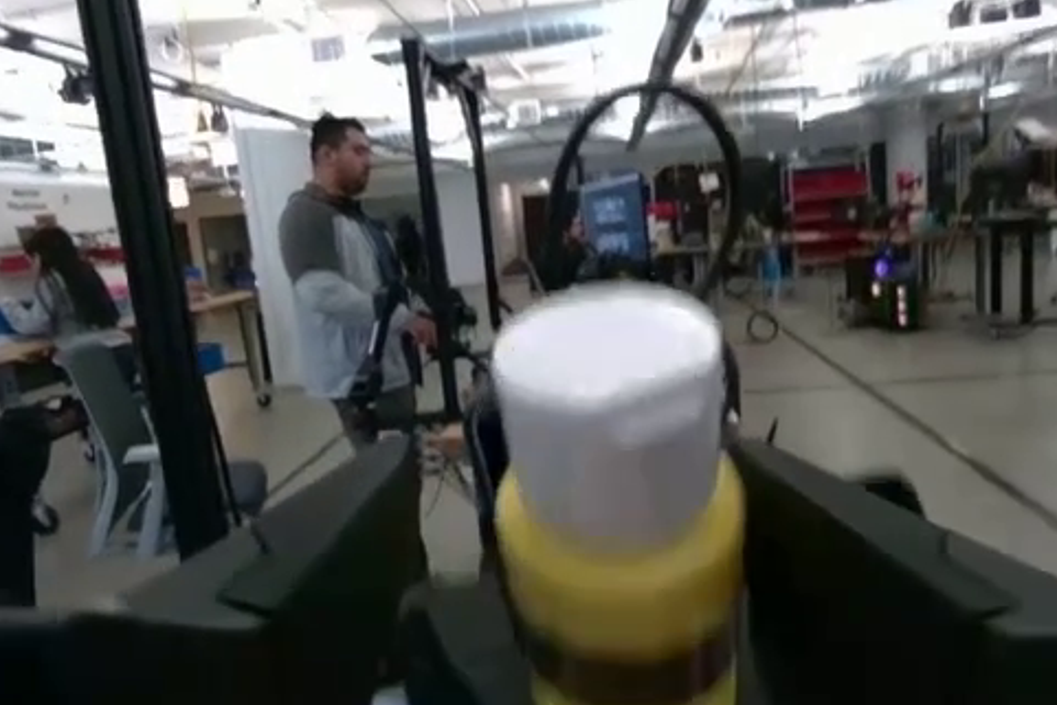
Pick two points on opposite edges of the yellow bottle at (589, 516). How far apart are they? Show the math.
Physical span ≈ 3.0 cm
Edge pixels: (497, 519), (741, 513)
Span in pixels = √((741 - 497)² + (519 - 513)²) = 244 px
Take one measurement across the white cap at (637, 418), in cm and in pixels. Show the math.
Physical span ≈ 2.4 cm
Edge pixels: (504, 418), (721, 418)
Span in pixels = 721 - 504 = 217 px
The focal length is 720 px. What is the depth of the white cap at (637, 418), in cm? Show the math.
Distance from the camera = focal length · physical span / span in pixels = 720 · 2.4 / 217 = 8.0 cm
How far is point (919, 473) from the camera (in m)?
3.299
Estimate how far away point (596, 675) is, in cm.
9.0
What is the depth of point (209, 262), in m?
5.751
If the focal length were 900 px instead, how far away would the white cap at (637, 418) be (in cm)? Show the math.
Distance from the camera = focal length · physical span / span in pixels = 900 · 2.4 / 217 = 10.0 cm
